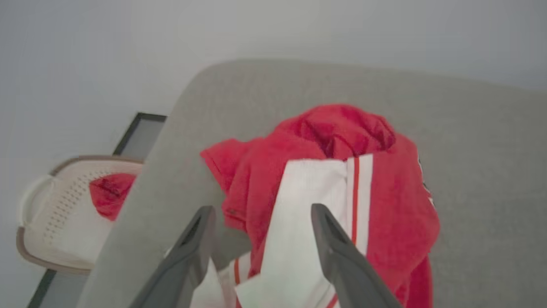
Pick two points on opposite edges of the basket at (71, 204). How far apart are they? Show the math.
Physical size ≈ 26.5 cm
Edges: (41, 265), (96, 155)
Size in pixels = sqrt((96 - 41)^2 + (265 - 155)^2) = 123 px
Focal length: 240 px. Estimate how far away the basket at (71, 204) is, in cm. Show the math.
Depth = focal length * physical size / size in pixels = 240 * 26.5 / 123 = 51.7 cm
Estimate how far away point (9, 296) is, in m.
0.44
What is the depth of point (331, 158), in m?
0.20
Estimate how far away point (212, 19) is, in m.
0.47
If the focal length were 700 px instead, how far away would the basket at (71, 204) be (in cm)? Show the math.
Depth = focal length * physical size / size in pixels = 700 * 26.5 / 123 = 150.8 cm
